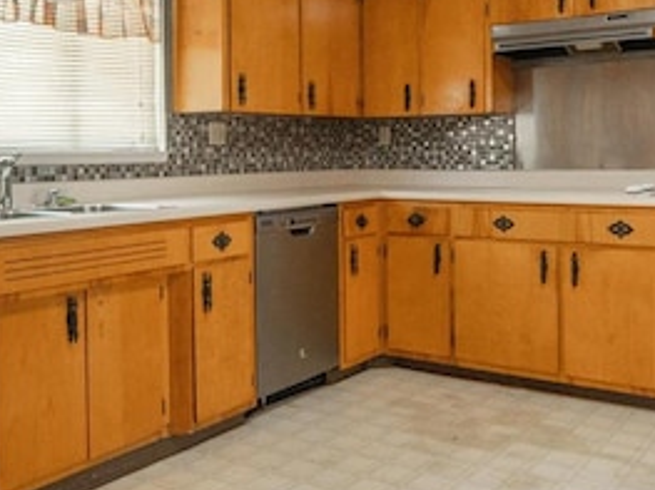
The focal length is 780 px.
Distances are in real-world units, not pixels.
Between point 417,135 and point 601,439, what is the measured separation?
7.05 ft

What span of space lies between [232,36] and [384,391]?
6.06 ft

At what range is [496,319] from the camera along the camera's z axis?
12.4ft

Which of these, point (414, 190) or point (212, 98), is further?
point (414, 190)

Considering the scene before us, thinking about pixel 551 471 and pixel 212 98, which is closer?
pixel 551 471

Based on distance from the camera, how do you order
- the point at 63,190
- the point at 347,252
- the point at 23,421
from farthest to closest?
the point at 347,252 → the point at 63,190 → the point at 23,421

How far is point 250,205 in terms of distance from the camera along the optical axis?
3435mm

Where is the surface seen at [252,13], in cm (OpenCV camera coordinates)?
(-37, -116, 379)

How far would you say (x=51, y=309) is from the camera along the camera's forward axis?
2.64 metres

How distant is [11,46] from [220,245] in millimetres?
1188

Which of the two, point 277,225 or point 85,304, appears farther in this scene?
point 277,225

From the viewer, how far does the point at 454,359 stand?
13.0 ft

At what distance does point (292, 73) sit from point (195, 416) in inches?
71.9

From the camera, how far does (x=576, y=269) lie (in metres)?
3.52

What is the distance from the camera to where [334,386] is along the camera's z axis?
3931 mm

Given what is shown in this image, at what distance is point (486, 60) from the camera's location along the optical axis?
13.4 ft

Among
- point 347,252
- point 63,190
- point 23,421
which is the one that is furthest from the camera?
point 347,252

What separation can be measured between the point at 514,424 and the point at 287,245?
1.23 meters

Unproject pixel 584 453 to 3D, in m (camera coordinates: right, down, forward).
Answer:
(0.96, 0.76, 3.03)

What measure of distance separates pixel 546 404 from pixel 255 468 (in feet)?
4.54

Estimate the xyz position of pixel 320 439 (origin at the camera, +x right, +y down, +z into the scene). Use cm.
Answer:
(-3, 75, 326)

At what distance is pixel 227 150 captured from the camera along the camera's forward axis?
13.6 feet

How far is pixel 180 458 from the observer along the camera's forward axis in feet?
10.2
